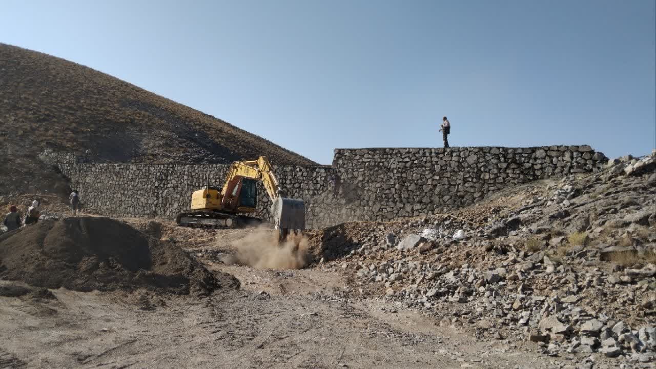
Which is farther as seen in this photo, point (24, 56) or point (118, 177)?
point (24, 56)

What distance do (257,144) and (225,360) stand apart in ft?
156

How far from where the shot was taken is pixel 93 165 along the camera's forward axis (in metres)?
31.0

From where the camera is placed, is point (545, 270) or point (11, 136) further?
point (11, 136)

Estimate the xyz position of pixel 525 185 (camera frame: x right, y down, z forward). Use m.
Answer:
(6.24, 0.04, 15.17)

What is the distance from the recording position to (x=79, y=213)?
27.3 meters

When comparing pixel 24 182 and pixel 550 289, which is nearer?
pixel 550 289

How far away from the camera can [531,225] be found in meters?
10.2

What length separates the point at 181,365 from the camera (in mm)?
5082

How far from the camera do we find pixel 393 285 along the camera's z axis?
9.67 m

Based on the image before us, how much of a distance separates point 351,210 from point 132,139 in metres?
30.2

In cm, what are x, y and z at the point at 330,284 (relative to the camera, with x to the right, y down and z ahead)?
(5, 222, 1066)

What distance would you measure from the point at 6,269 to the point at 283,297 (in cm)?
493

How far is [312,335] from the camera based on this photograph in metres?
6.51

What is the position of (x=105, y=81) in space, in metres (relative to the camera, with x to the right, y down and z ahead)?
(-25.59, -11.87, 55.06)

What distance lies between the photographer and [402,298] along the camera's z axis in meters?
8.85

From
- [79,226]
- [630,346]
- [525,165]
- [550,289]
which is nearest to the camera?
[630,346]

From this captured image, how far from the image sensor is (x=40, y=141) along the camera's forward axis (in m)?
36.8

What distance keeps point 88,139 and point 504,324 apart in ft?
132

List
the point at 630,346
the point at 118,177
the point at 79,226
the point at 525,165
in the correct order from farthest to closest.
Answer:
the point at 118,177
the point at 525,165
the point at 79,226
the point at 630,346

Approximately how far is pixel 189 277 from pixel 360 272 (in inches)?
149

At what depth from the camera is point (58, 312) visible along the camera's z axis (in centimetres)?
685

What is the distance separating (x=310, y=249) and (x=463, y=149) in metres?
6.50
